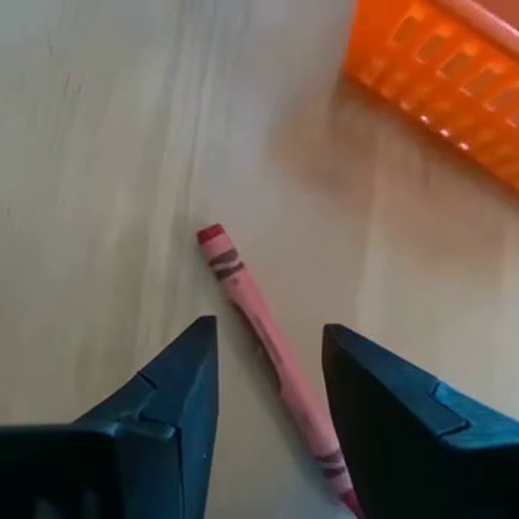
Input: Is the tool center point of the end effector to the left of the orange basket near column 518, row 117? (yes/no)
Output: yes
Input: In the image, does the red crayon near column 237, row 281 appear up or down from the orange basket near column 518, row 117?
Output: down
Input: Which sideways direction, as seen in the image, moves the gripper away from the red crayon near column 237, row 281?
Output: right
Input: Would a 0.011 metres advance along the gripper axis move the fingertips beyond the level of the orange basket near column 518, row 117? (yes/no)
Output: no
